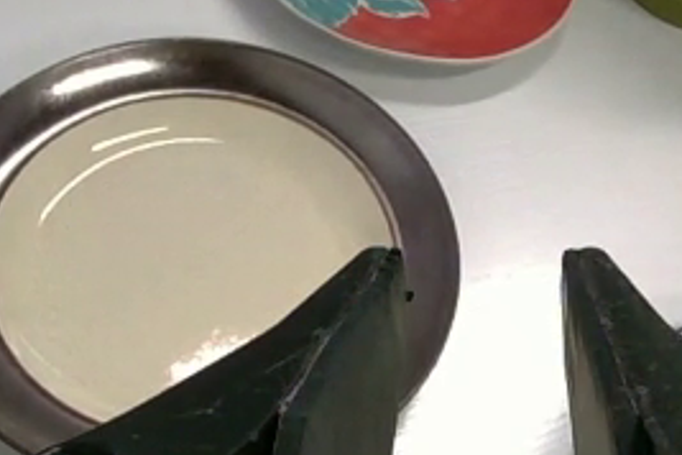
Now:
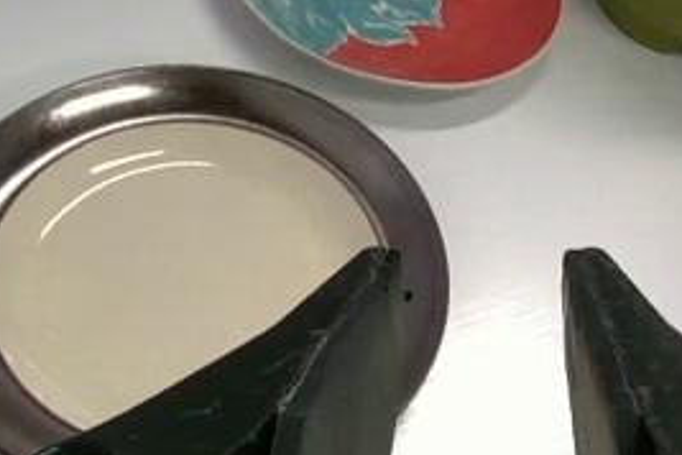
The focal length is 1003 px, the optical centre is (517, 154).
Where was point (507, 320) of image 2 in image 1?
[518, 304]
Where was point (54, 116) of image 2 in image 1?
[56, 91]
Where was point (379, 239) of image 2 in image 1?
[388, 221]
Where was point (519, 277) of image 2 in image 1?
[532, 258]
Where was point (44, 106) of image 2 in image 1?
[45, 80]
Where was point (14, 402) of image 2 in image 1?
[14, 387]
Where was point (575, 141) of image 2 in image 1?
[591, 119]
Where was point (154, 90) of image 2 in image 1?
[158, 64]
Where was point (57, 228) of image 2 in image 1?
[59, 206]
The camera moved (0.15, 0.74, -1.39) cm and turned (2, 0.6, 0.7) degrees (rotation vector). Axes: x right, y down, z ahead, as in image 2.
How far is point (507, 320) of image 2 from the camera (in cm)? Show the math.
Same point in image 1: (518, 304)
Lens distortion: small
Without the rotation = (518, 304) rotated by (-2, -0.6, -0.7) degrees = (510, 340)
Shift in y = 340 − 320 = 20 px
Pixels from centre = 340 − 154 = 186 px
Depth = (focal length × move down − pixels from centre × move ahead) / shift = (1003 × 0.74 − 186 × (-1.39)) / 20 = (742.22 − (-258.54)) / 20 = 1000.76 / 20 = 50.0 cm
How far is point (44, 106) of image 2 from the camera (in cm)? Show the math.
Same point in image 1: (45, 80)
Lens distortion: small
Without the rotation = (45, 80) rotated by (-2, -0.6, -0.7) degrees = (32, 121)
Shift in y = 121 − 106 = 15 px
Pixels from centre = 121 − 154 = -33 px
Depth = (focal length × move down − pixels from centre × move ahead) / shift = (1003 × 0.74 − (-33) × (-1.39)) / 15 = (742.22 − 45.87) / 15 = 696.35 / 15 = 46.4 cm
